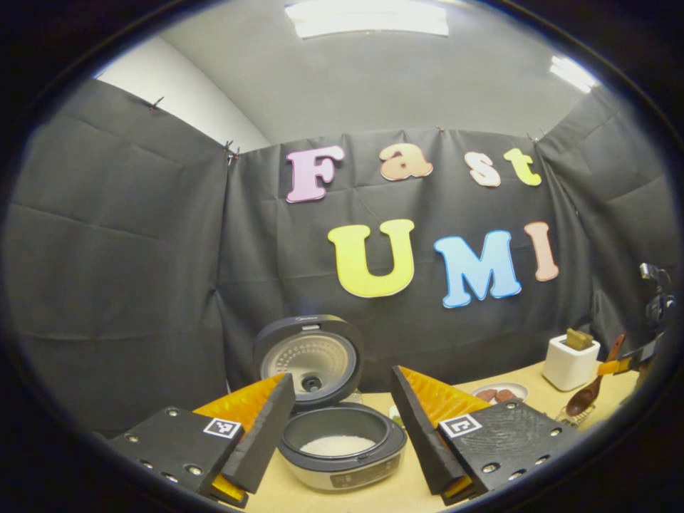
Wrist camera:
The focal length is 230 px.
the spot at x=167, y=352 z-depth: 561 mm
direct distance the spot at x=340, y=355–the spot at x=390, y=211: 704 mm
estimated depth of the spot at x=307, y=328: 382 mm
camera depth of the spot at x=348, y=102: 2135 mm
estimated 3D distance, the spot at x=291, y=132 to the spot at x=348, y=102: 1007 mm
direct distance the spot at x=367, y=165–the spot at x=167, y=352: 1238 mm
